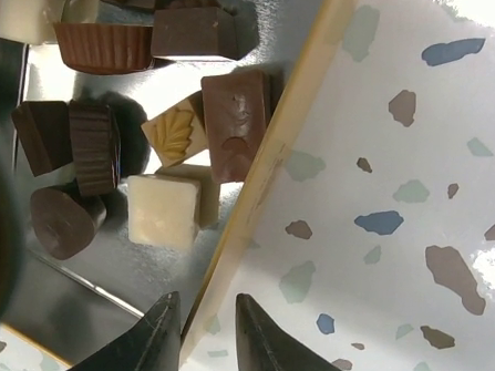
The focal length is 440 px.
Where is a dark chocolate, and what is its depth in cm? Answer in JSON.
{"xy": [41, 123], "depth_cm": 16.1}
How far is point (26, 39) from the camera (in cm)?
15.2
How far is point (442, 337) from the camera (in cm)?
16.5
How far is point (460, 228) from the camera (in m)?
0.147
